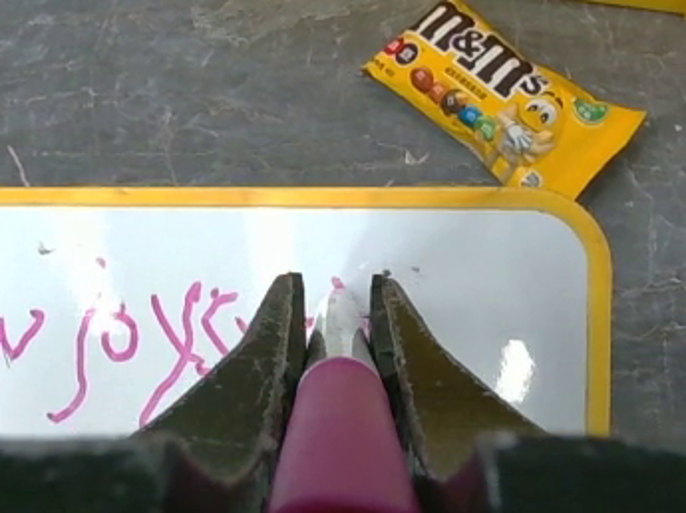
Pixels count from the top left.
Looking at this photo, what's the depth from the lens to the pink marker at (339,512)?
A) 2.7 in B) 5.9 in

A

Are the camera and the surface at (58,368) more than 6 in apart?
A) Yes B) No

A

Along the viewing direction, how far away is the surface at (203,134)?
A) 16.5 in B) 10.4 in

A

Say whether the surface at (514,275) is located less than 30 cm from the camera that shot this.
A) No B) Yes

B

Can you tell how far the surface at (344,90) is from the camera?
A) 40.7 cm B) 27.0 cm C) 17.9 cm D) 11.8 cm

A

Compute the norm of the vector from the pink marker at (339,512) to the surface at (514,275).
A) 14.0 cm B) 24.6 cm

A

